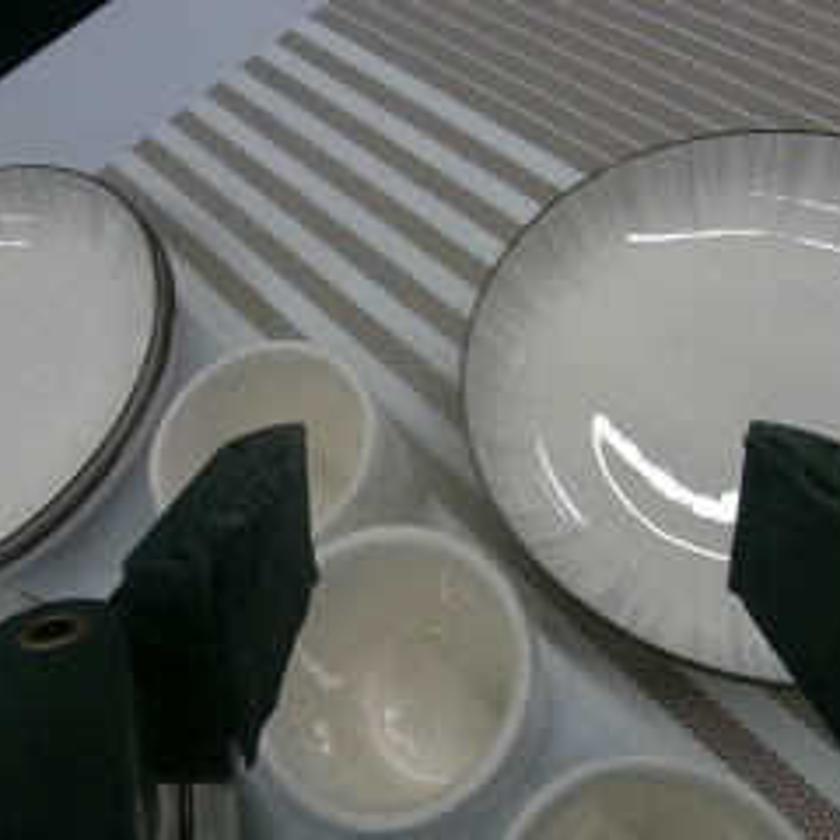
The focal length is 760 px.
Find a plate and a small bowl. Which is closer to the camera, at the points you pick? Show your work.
Plate: at (785, 278), depth ≈ 25.8 cm
Small bowl: at (621, 796), depth ≈ 15.5 cm
Depths: 15.5 < 25.8
Answer: small bowl
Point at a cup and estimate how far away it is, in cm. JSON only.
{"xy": [281, 383], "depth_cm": 21.1}
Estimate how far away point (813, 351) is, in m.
0.248
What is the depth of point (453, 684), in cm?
21.5
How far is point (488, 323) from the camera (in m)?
0.245
